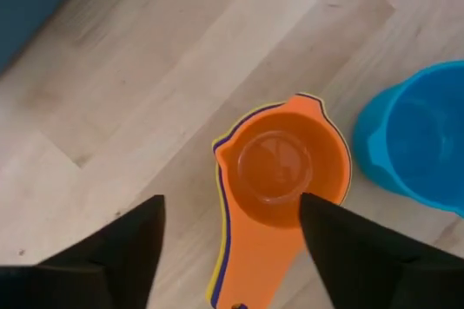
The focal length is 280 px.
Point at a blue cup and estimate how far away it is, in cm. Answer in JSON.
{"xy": [418, 129], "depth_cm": 20.7}
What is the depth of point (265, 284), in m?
0.167
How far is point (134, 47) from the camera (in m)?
0.214
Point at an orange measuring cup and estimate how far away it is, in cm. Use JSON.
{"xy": [281, 152], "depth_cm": 19.5}
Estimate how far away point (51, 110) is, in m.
0.217
